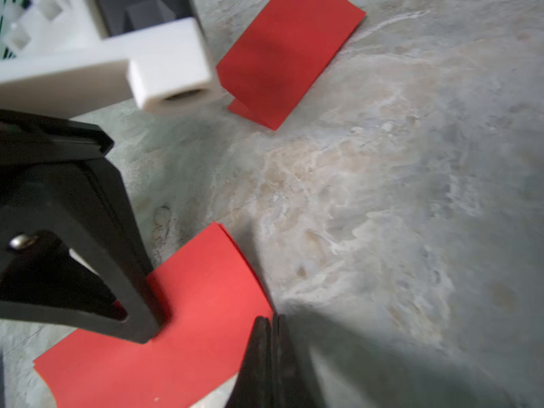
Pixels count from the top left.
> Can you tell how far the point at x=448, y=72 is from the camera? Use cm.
about 12.9 centimeters
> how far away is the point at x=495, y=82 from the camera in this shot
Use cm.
about 11.5 centimeters
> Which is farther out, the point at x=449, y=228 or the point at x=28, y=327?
the point at x=28, y=327
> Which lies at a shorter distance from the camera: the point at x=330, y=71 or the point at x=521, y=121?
the point at x=521, y=121
